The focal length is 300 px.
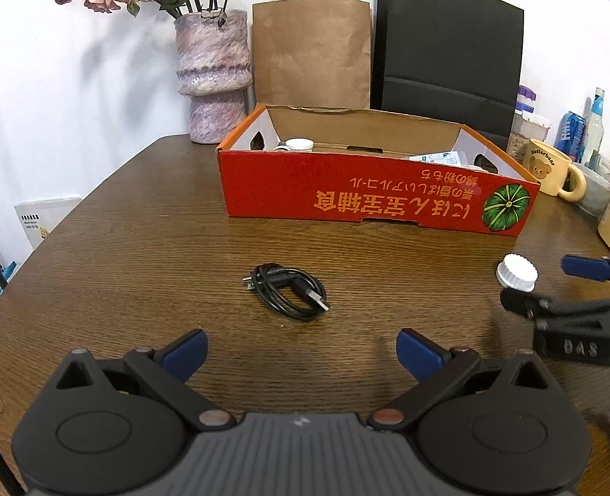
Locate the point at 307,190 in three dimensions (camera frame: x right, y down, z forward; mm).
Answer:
(2, -52, 266)

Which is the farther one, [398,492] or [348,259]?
[348,259]

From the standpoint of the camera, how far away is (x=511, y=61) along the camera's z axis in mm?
344

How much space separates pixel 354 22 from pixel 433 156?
0.308 m

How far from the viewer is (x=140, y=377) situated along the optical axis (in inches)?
2.77

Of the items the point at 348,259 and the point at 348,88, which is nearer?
the point at 348,259

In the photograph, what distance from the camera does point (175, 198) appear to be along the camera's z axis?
33.0 cm

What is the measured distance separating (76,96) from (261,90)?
50.9 cm

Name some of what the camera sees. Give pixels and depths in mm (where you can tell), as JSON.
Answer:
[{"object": "coiled black USB cable", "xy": [289, 291]}, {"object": "brown paper bag", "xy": [312, 52], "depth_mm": 427}, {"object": "red cardboard box", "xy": [368, 195], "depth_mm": 266}, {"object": "purple vase", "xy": [213, 72], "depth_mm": 402}]

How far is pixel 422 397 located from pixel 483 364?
3.6cm

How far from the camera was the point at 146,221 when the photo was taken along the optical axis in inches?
11.44

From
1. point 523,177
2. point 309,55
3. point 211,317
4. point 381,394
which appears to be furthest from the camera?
point 309,55

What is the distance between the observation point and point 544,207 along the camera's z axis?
1.173ft

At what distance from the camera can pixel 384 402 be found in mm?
146

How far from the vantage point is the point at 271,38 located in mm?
427

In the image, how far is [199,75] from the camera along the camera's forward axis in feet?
1.316

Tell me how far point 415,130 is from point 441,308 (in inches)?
13.39

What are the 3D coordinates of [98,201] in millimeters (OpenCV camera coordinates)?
(-286, -67, 336)
